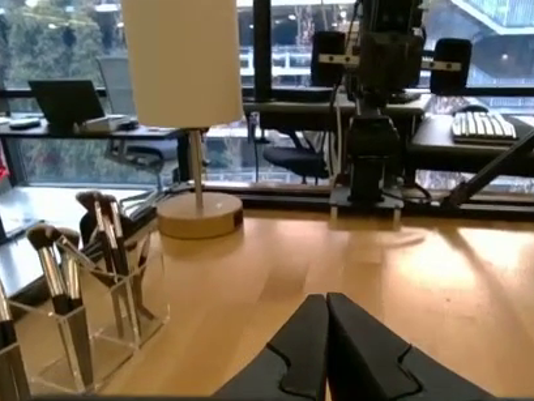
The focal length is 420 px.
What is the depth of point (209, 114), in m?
0.583
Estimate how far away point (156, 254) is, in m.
0.594
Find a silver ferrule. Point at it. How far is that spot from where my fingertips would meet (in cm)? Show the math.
Where the fingertips would meet: at (328, 313), depth ≈ 11.0 cm
Silver ferrule: at (45, 254), depth ≈ 36.3 cm
Forward = object depth - fingertip depth = 36.3 - 11.0 = 25.3 cm
Right of the fingertips ≈ -22.1 cm
Down from the fingertips ≈ -0.6 cm
Straight-line distance = sqrt(forward^2 + right^2 + down^2) = sqrt(25.3^2 + (-22.1)^2 + (-0.6)^2) = 33.6 cm
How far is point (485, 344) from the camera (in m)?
0.402
